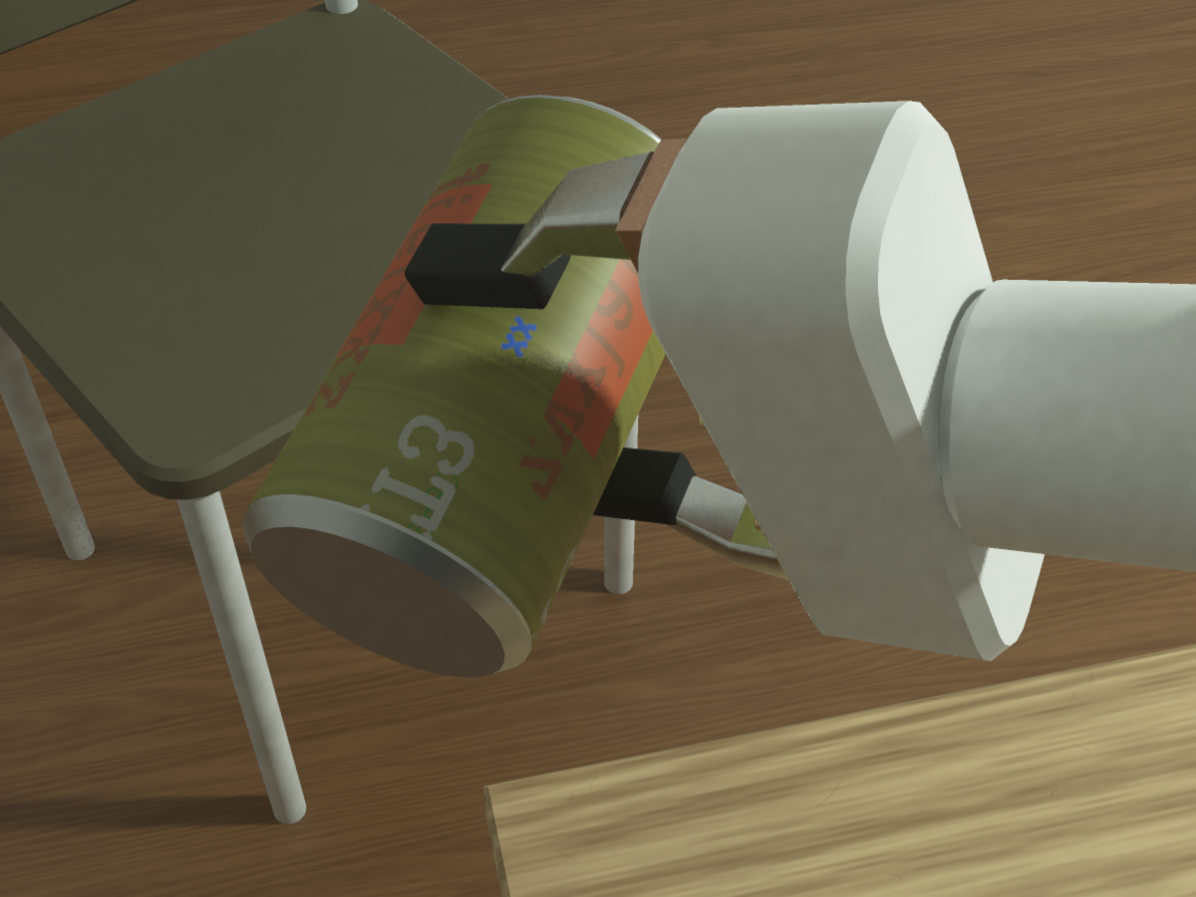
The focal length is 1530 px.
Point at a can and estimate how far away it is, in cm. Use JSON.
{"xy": [464, 424], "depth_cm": 30.4}
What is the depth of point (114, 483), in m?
1.58
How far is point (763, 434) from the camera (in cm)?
27.6
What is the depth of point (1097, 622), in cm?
146.9
